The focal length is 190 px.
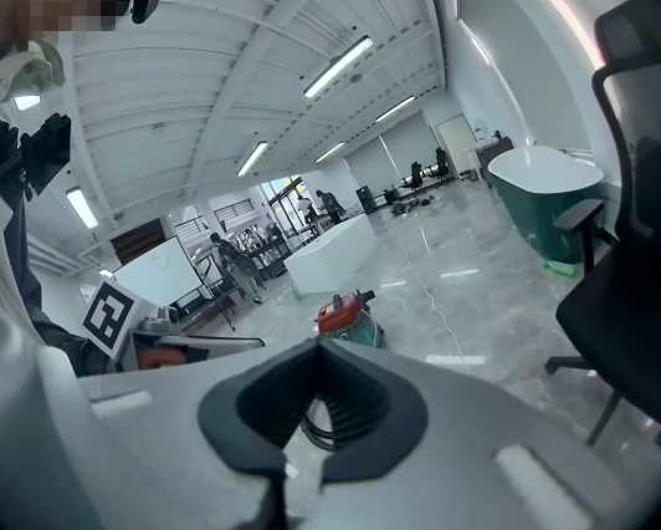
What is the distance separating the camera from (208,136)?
2.104 metres

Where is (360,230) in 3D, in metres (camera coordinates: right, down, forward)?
(0.485, -0.537, 2.908)

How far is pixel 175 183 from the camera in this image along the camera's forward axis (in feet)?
9.552

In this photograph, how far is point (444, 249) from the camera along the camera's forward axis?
1867 mm

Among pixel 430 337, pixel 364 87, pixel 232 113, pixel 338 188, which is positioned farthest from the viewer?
pixel 338 188

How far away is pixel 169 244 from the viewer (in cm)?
232.4

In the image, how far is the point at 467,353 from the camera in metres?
0.806

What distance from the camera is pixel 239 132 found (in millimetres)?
2663

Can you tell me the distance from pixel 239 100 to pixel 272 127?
1.211 metres

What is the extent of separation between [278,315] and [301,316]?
48.7cm

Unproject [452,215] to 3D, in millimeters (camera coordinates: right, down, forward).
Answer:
(1906, -729, 2567)

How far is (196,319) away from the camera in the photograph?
11.431ft

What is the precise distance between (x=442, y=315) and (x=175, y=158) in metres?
4.081

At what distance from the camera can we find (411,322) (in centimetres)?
123.0

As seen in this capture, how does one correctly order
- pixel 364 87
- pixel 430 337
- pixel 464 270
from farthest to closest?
pixel 364 87
pixel 464 270
pixel 430 337

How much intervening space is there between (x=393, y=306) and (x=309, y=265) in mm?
1195

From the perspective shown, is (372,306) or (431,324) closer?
(431,324)

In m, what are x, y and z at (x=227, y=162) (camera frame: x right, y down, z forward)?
(-2.265, -2.248, 3.432)

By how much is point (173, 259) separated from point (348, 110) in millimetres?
4940

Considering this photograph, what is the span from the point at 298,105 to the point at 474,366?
4155 millimetres

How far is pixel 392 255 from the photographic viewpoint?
2443mm

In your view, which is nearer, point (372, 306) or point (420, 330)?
point (420, 330)
